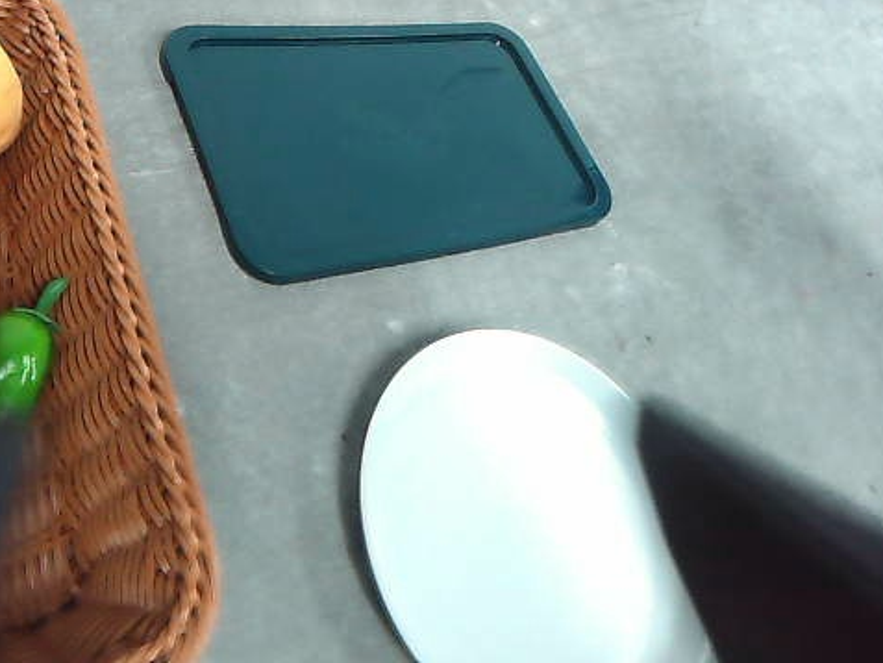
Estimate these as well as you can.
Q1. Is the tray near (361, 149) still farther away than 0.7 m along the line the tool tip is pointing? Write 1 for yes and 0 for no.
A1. 0

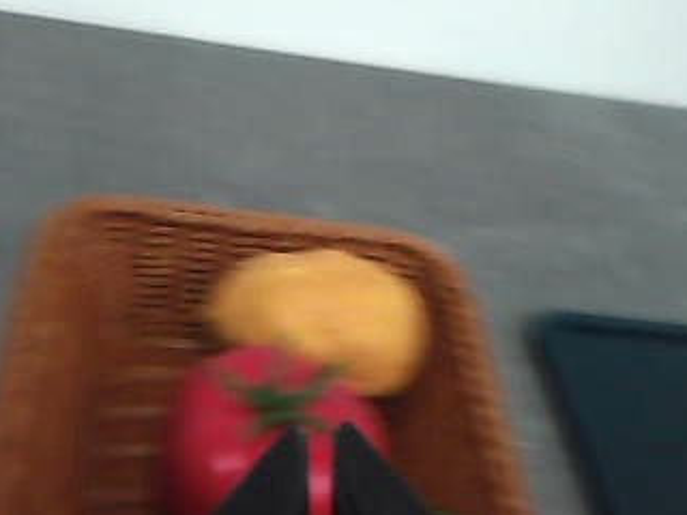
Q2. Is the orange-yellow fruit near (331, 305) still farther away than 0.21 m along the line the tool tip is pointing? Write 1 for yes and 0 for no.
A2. 1

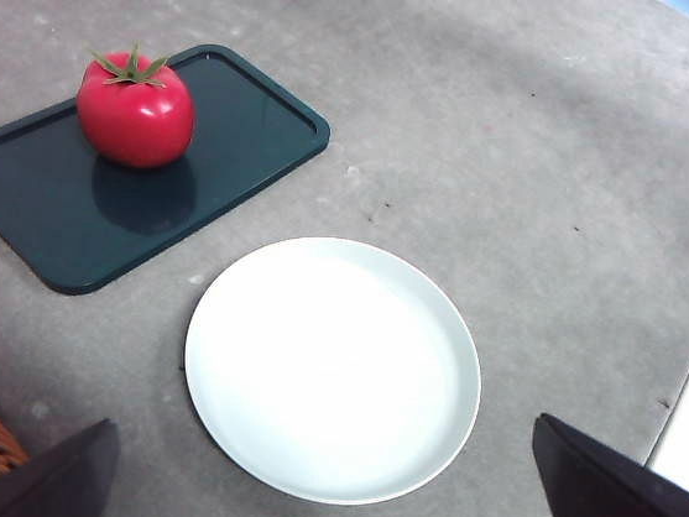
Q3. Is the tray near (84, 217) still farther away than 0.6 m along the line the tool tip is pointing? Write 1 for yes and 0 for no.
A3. 0

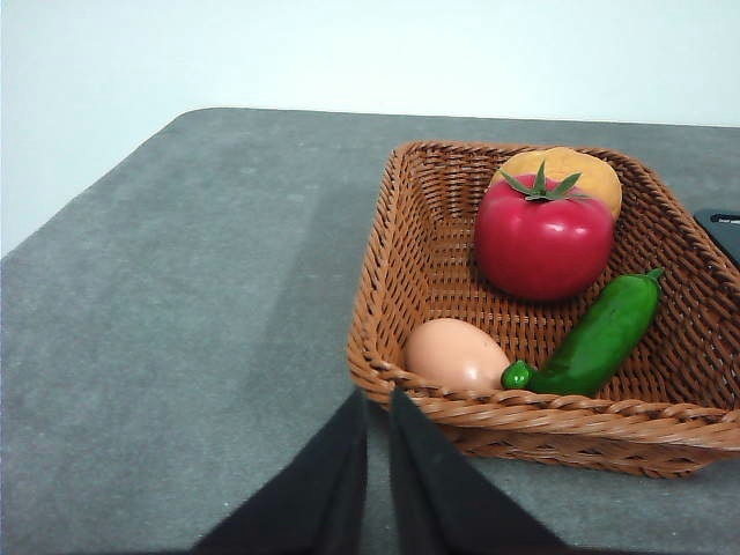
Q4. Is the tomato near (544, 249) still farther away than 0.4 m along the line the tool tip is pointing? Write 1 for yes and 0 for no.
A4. 0

